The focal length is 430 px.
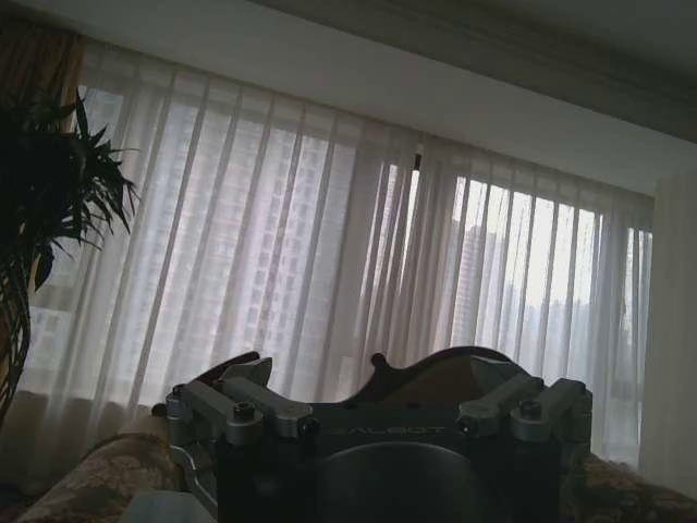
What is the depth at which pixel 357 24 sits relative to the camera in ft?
5.676

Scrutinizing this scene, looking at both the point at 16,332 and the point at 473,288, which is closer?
the point at 16,332

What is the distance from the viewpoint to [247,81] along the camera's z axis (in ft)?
7.758

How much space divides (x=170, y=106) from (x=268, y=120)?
0.545 metres

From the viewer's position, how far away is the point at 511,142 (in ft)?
8.195

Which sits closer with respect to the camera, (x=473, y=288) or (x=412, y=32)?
(x=412, y=32)

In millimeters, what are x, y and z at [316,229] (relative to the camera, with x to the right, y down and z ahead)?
(-197, -217, 2521)

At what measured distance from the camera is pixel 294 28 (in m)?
1.766

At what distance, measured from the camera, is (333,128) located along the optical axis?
261.3cm

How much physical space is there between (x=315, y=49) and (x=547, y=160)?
1.602m

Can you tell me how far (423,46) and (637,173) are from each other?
1.661m

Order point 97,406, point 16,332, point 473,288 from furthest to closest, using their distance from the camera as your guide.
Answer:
point 473,288 > point 97,406 > point 16,332

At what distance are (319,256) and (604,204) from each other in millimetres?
2113

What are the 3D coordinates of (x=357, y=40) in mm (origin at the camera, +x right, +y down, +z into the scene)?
(32, -934, 1768)

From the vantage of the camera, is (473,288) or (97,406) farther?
(473,288)

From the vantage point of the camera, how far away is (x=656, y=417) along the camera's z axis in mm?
2258

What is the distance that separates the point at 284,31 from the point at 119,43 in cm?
100.4

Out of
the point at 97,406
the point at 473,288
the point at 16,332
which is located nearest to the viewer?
the point at 16,332

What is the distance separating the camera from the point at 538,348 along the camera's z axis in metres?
2.800

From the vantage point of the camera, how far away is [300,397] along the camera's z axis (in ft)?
7.755

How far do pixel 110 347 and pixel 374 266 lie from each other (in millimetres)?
1494

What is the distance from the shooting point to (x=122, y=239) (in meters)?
2.269

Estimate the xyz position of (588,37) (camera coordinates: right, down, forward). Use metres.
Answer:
(1.037, -0.994, 1.848)
